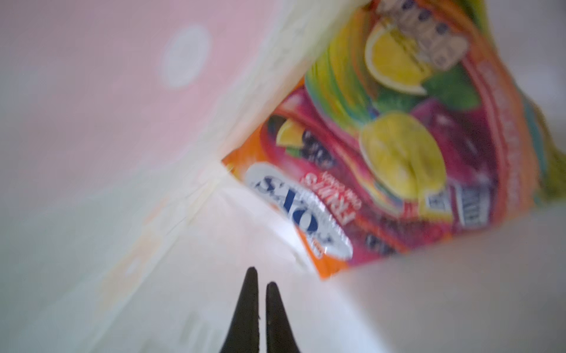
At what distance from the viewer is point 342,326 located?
15.5 cm

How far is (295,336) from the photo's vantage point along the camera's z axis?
0.174 m

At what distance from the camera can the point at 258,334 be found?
0.060 m

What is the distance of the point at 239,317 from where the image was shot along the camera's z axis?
2.47 inches

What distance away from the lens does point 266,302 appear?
7.8 centimetres

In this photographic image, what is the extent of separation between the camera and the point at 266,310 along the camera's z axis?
0.244 feet

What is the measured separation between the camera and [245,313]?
0.213ft

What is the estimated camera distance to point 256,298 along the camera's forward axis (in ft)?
0.237

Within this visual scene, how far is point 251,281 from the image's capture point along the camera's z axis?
0.260 ft
